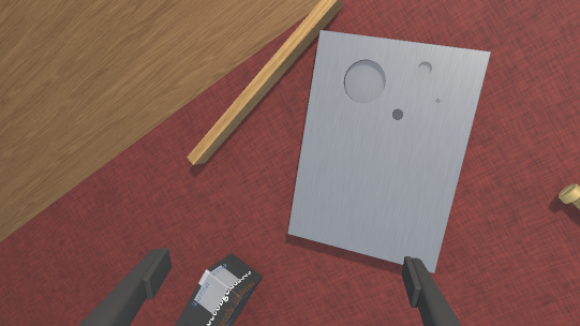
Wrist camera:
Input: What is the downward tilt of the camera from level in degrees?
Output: 68
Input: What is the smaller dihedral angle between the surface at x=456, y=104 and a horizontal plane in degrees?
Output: 0
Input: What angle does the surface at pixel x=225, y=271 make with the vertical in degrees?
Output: 0
